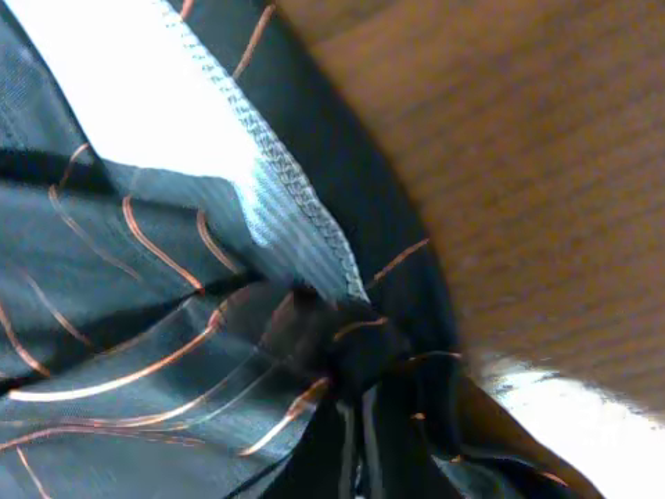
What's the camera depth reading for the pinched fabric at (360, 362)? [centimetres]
approx. 9.3 centimeters

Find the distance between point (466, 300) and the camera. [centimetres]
approx. 8.4 centimeters

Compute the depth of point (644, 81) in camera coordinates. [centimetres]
approx. 6.6 centimeters

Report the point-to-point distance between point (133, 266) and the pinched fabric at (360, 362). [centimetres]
approx. 5.9 centimeters

